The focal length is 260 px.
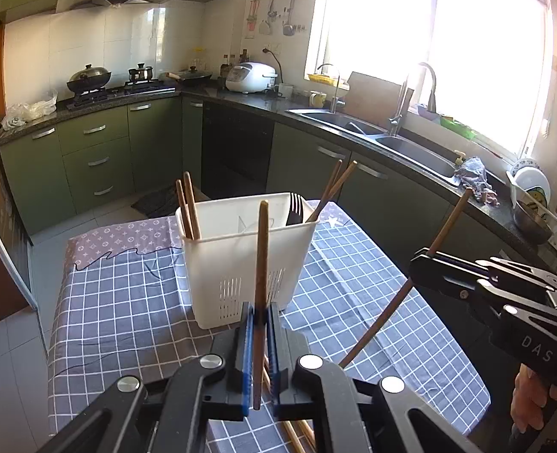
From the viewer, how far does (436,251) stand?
0.143 meters

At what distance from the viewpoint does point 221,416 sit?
62 millimetres

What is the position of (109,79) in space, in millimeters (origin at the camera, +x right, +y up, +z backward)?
(-1093, 1017, -1281)

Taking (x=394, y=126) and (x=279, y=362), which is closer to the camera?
(x=279, y=362)

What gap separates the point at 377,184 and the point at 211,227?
759 millimetres

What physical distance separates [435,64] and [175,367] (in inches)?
64.50

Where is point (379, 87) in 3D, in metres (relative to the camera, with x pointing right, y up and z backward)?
(0.564, 0.767, -1.230)

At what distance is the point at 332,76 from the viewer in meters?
1.451

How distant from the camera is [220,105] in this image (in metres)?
1.338

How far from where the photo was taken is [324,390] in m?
0.063

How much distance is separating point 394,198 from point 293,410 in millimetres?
908

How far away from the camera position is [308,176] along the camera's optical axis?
1113mm

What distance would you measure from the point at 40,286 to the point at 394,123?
2.057 meters

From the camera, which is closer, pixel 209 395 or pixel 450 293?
pixel 209 395

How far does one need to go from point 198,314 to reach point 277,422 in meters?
0.159

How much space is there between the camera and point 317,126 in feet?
3.251

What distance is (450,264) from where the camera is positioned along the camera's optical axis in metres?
0.132

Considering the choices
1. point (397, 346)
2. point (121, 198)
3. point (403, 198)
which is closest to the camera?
point (397, 346)

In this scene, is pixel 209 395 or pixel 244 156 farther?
pixel 244 156

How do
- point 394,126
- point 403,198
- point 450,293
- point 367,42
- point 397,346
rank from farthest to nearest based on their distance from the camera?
point 367,42 → point 394,126 → point 403,198 → point 397,346 → point 450,293

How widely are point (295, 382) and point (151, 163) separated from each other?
1.916m

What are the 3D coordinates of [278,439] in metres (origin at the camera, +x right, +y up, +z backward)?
(0.005, -0.227, -0.214)

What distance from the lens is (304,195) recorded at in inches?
45.97
